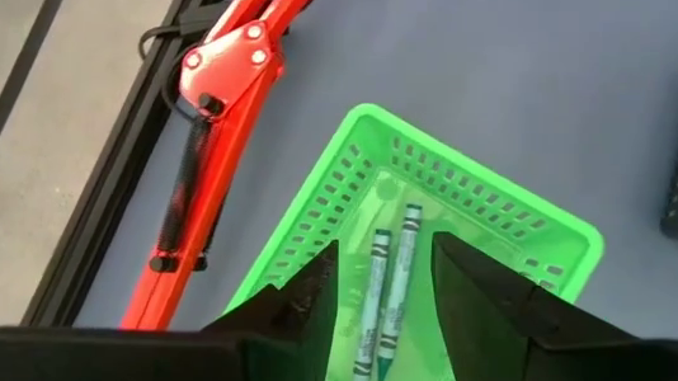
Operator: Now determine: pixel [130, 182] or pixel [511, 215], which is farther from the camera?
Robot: pixel [130, 182]
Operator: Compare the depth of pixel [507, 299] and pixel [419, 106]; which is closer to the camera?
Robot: pixel [507, 299]
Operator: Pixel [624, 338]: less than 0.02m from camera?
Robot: No.
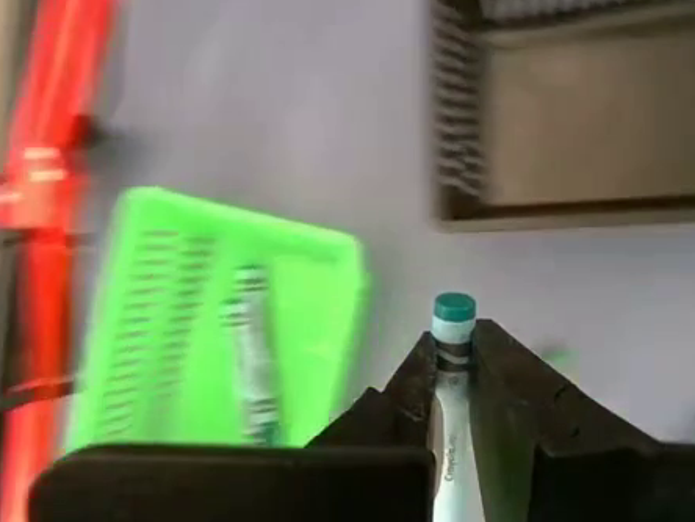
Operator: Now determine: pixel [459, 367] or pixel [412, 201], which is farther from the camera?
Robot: pixel [412, 201]
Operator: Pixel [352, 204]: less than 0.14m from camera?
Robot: No.
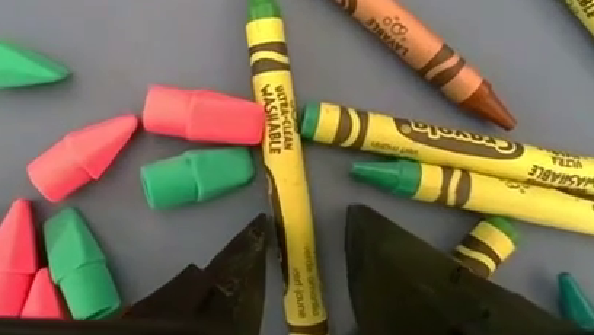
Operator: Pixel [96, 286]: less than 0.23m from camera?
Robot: Yes.
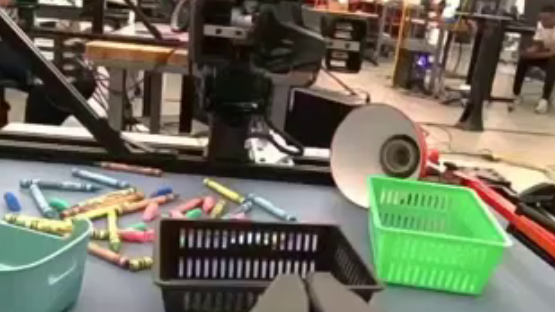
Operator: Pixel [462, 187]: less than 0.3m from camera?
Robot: No.
